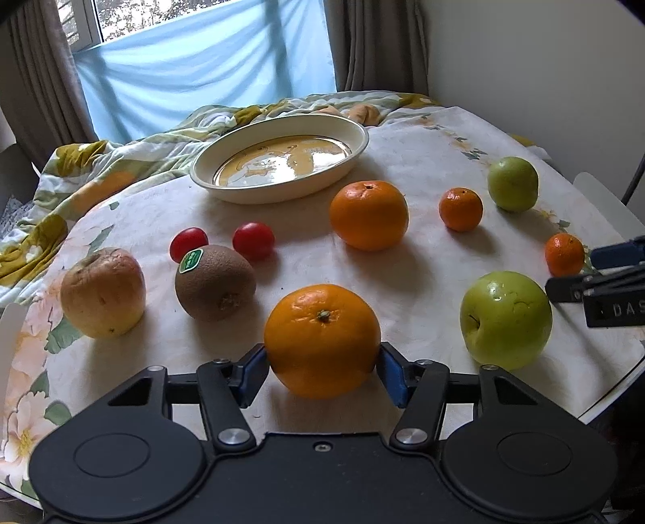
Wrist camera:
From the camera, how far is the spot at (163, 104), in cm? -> It's about 117.5 centimetres away.
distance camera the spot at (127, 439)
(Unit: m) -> About 0.051 metres from the camera.
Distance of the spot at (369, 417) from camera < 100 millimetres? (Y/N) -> N
